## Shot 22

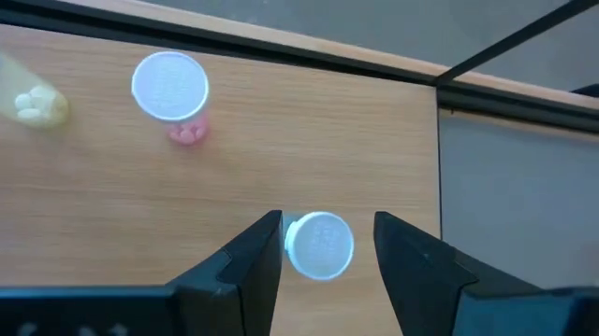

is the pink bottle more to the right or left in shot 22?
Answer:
left
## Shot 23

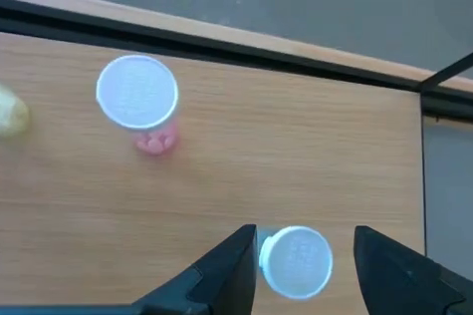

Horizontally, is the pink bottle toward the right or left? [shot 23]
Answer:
left
